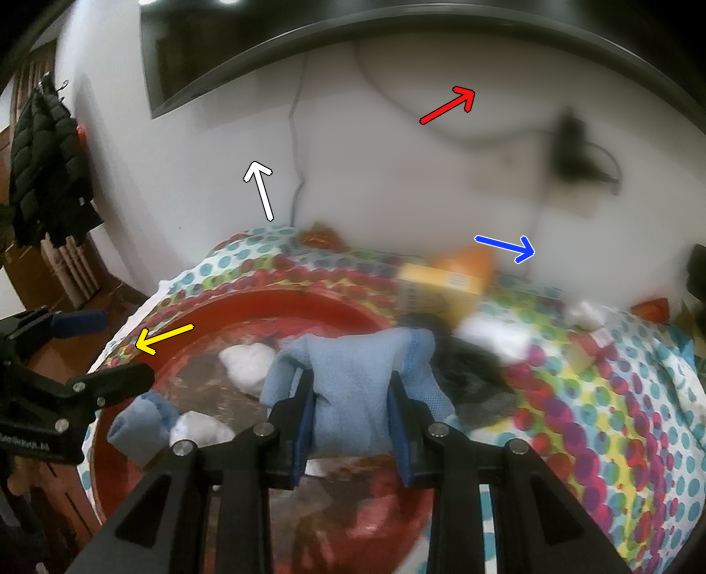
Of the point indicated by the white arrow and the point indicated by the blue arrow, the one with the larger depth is the point indicated by the white arrow.
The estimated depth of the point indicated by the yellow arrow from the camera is 30.1 centimetres.
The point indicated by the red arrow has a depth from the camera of 21.3 centimetres.
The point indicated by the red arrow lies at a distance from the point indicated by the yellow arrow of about 53.7 centimetres.
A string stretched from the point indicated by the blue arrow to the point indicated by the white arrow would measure 46.2 centimetres.
